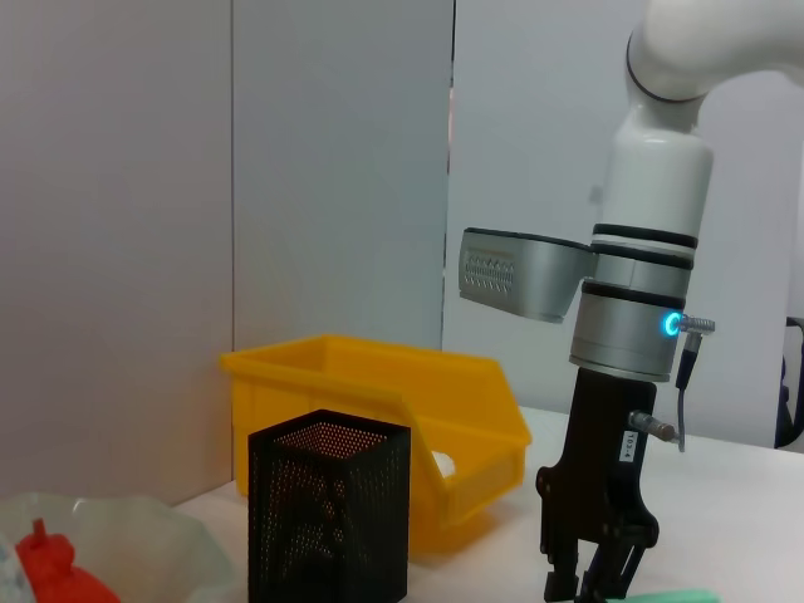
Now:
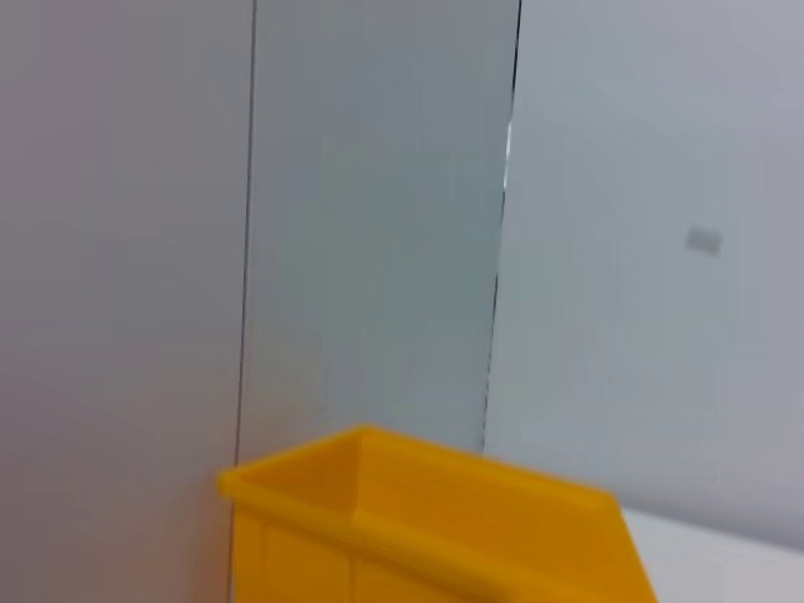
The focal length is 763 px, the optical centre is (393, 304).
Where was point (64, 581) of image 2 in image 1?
[119, 414]
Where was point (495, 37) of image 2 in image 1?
[431, 36]
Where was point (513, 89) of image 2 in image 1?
[450, 78]
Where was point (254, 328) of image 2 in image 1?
[241, 256]
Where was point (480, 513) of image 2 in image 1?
[410, 384]
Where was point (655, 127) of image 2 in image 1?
[561, 104]
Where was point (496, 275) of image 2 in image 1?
[444, 231]
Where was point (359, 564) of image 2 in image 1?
[315, 400]
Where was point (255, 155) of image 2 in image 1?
[236, 131]
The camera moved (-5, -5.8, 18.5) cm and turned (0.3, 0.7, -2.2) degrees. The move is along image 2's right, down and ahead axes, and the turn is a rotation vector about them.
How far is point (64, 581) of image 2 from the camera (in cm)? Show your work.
Match in image 1: (119, 414)
Lens distortion: small
Without the rotation = (119, 414) rotated by (-0.3, -0.7, 2.2) degrees = (104, 408)
Shift in y = 408 - 581 = -173 px
Pixels from centre = 408 - 304 = 104 px
Depth = (focal length · move down - pixels from centre · move ahead) / shift = (763 · (-5.8) - 104 · 18.5) / (-173) = (-4425.4 - 1924) / (-173) = -6349.4 / (-173) = 36.7 cm
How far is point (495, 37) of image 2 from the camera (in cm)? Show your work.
Match in image 1: (431, 36)
Lens distortion: small
Without the rotation = (431, 36) rotated by (-0.3, -0.7, 2.2) degrees = (432, 42)
Shift in x = 432 - 495 = -63 px
Pixels from centre = 432 - 393 = 39 px
Depth = (focal length · move right - pixels from centre · move ahead) / shift = (763 · (-5) - 39 · 18.5) / (-63) = (-3815 - 721.5) / (-63) = -4536.5 / (-63) = 72.0 cm
